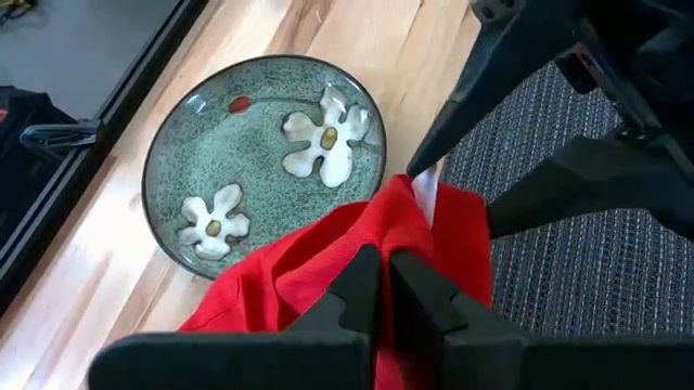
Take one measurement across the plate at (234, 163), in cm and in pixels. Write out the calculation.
True size ≈ 21.2 cm
Opposite edges: (145, 211), (369, 95)
Size in pixels = sqrt((369 - 145)^2 + (211 - 95)^2) = 252 px
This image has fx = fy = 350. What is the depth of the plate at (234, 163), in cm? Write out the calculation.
Depth = focal length * true size / size in pixels = 350 * 21.2 / 252 = 29.4 cm
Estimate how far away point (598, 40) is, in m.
0.121
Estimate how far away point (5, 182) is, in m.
0.333
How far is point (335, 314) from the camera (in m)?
0.063
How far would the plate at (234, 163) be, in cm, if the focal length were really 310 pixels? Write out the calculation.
Depth = focal length * true size / size in pixels = 310 * 21.2 / 252 = 26.1 cm
